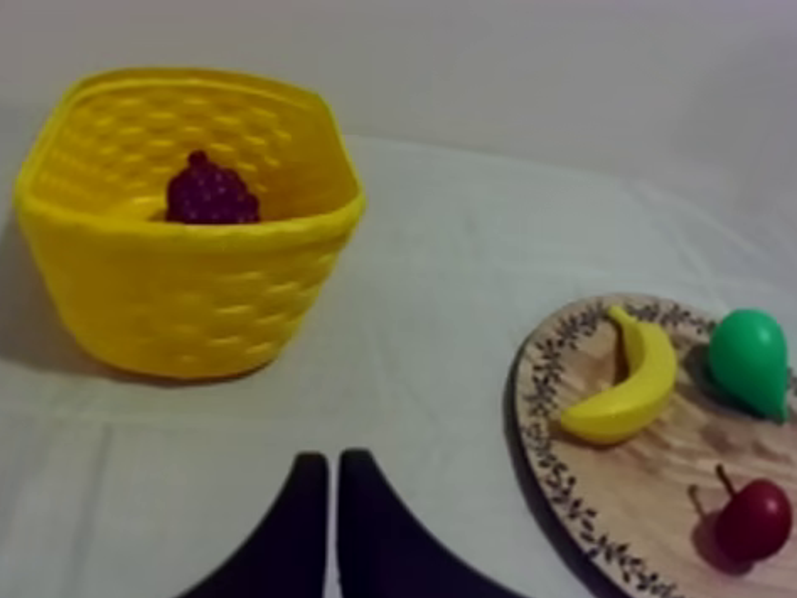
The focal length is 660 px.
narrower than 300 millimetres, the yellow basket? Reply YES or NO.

YES

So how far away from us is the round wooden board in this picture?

358 millimetres

